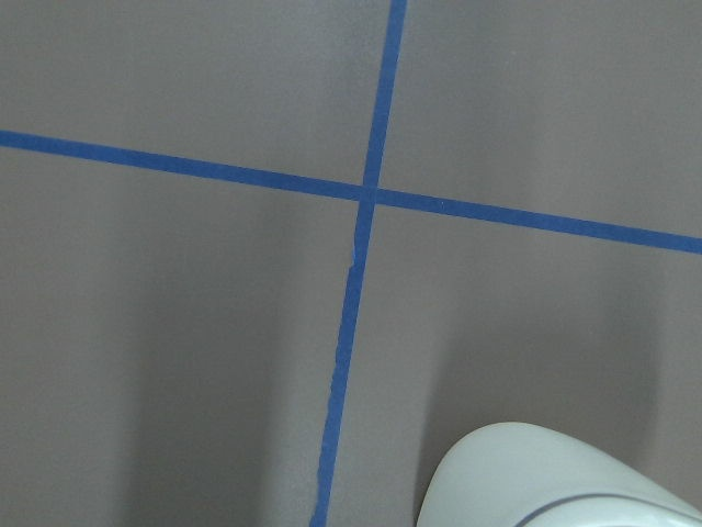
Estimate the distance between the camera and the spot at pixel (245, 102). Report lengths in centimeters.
32.0
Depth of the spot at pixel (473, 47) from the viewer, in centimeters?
32.4
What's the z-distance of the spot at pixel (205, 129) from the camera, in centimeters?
32.0
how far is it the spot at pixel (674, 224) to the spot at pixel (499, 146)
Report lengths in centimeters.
12.4
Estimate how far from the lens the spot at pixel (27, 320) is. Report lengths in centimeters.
31.6
